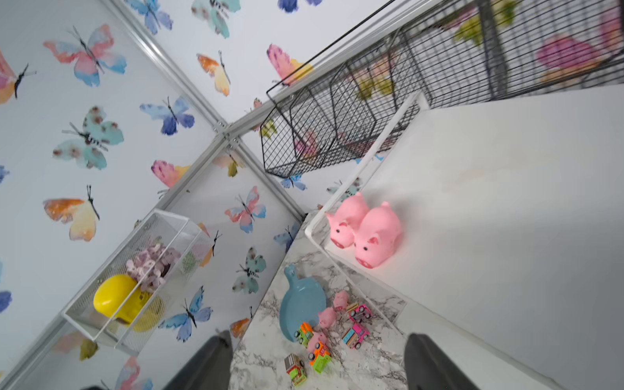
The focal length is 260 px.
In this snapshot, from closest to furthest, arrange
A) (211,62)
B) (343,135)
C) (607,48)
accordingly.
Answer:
(607,48) < (343,135) < (211,62)

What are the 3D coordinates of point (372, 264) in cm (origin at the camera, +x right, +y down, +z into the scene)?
(4.7, 5.0, 20.4)

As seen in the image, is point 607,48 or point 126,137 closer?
point 607,48

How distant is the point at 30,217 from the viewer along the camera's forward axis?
55.8cm

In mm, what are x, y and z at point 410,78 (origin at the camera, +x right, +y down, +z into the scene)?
(177, -195, 481)

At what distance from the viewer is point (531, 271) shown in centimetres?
14.4

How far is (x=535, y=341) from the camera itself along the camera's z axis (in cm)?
12.4

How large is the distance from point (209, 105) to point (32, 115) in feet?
1.275

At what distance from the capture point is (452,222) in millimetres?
195

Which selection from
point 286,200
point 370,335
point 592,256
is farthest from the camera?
point 286,200

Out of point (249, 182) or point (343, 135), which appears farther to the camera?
point (249, 182)

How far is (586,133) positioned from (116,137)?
2.799 ft

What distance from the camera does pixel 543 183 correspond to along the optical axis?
17.3 centimetres

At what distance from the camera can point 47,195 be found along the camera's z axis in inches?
22.86

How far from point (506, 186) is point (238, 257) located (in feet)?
2.650

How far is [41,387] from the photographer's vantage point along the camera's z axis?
530 millimetres

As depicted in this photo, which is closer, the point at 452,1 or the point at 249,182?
the point at 452,1

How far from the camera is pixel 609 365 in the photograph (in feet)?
0.350

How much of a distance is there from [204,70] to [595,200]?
79.0 centimetres

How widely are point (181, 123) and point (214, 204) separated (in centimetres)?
24.3

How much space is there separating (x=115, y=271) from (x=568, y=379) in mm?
742

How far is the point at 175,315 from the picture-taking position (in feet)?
2.373

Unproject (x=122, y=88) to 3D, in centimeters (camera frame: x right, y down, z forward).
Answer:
(-49.5, -25.7, 69.0)
